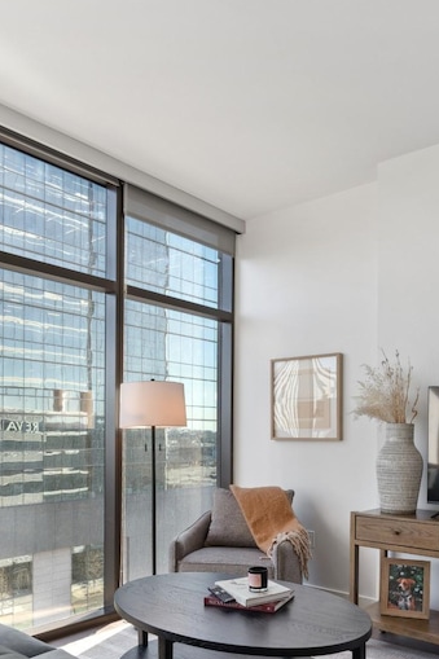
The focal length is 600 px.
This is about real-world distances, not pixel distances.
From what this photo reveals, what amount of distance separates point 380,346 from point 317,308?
2.36 feet

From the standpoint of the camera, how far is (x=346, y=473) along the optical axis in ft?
12.8

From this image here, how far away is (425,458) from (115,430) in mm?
1884

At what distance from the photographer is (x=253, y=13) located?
264 centimetres

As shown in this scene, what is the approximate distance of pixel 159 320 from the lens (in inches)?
170

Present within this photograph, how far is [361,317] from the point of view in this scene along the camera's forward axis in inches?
158

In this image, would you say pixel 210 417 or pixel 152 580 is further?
pixel 210 417

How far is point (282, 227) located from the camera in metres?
4.63

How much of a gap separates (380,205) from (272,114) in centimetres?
91

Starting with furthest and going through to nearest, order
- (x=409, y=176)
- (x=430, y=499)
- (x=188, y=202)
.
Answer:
(x=188, y=202), (x=409, y=176), (x=430, y=499)

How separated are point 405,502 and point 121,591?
157 centimetres

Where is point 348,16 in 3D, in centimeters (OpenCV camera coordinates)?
(53, -122, 261)

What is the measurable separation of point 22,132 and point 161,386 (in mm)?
1504

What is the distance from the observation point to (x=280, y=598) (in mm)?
2222

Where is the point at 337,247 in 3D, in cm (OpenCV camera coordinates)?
(83, -54, 425)

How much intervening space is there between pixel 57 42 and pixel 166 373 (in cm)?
208

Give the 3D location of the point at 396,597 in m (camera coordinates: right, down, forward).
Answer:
(0.96, 1.45, 2.98)

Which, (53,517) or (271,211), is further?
(271,211)

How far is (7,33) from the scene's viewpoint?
9.41 feet

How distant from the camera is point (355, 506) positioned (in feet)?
12.5

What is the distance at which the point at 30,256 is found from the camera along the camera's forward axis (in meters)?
3.58

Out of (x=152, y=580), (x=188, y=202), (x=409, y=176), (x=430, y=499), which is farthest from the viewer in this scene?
(x=188, y=202)

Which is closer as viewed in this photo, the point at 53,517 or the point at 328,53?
the point at 328,53
